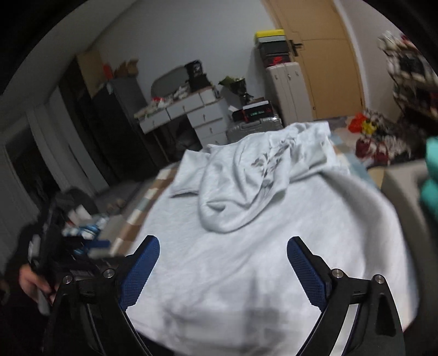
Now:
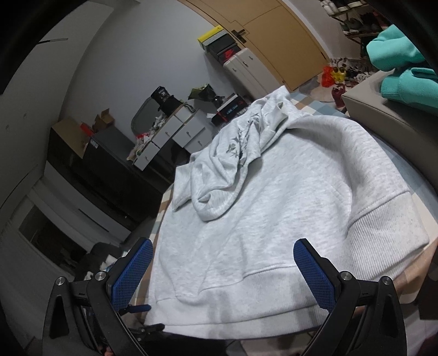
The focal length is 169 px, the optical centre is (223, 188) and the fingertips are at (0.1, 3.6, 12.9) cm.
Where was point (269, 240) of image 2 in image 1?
[285, 286]
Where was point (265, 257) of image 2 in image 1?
[278, 302]
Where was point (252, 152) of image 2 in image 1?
[283, 181]
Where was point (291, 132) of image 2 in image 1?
[324, 177]
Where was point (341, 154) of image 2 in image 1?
[368, 227]
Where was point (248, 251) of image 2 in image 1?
[262, 291]
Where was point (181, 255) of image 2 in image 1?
[168, 251]
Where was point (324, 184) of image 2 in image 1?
[345, 250]
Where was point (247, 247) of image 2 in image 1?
[261, 285]
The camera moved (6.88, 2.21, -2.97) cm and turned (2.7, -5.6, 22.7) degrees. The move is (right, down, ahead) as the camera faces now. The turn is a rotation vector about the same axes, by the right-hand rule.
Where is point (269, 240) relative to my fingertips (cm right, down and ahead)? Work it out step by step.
Match in image 1: (285, 286)
Lens distortion: too large to triangulate
Depth ≈ 16.6 cm
Right of the camera ≈ 4.7 cm
Down from the camera ≈ 5.4 cm
Offset = (right, down, depth) - fingertips = (4.7, 5.4, 16.6) - (0.1, 3.6, 12.9) = (4.6, 1.8, 3.7) cm
Between the fingers? no
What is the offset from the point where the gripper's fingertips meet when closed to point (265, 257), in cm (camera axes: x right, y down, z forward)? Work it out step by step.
Match in image 1: (278, 302)
Lens distortion: too large to triangulate
Depth ≈ 15.5 cm
Right of the camera ≈ 4.1 cm
Down from the camera ≈ 6.8 cm
Offset = (right, down, depth) - fingertips = (4.1, 6.8, 15.5) - (0.1, 3.6, 12.9) = (4.0, 3.2, 2.6) cm
Between the fingers? no
